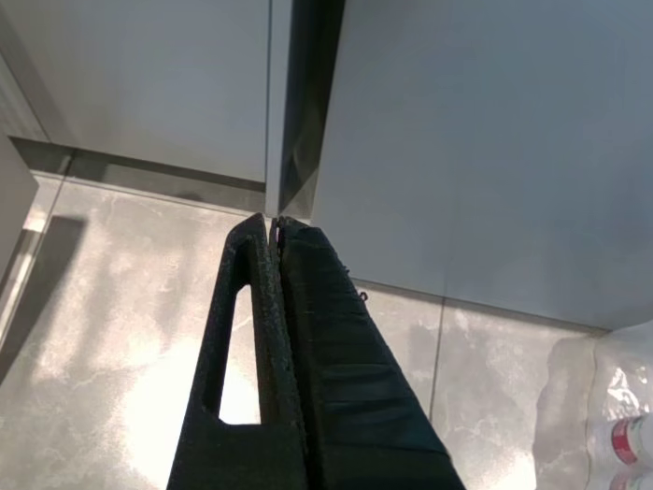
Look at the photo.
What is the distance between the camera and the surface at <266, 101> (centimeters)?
About 63.5 cm from the camera.

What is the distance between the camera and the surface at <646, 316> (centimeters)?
76.8 cm or so.

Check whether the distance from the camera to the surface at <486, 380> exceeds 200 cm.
no

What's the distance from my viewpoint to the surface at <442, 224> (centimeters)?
Looks like 65.1 cm.

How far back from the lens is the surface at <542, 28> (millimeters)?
411 mm or so.

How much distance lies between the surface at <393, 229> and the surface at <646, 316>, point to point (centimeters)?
roughly 33.1 cm

